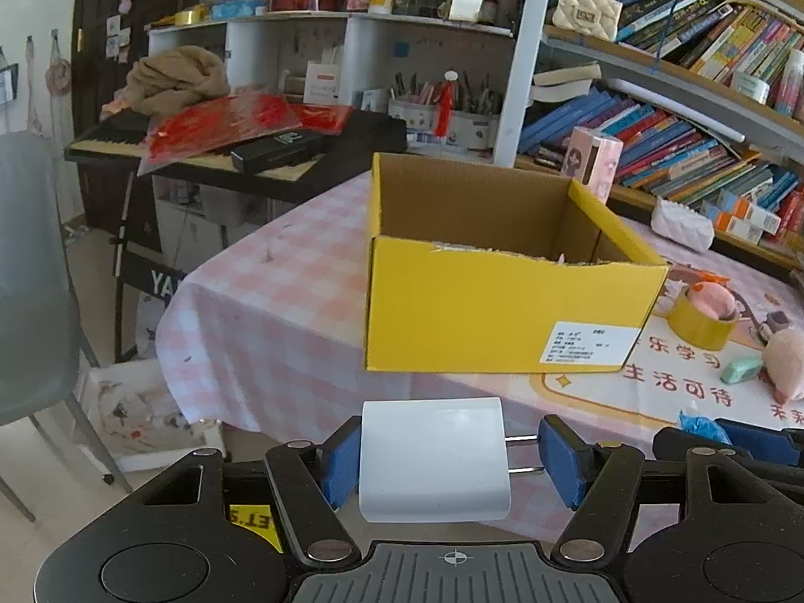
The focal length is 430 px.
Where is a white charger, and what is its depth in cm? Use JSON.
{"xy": [436, 459], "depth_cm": 12.4}
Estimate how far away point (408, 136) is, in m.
0.890
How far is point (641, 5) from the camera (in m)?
0.607
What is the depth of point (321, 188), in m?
0.620
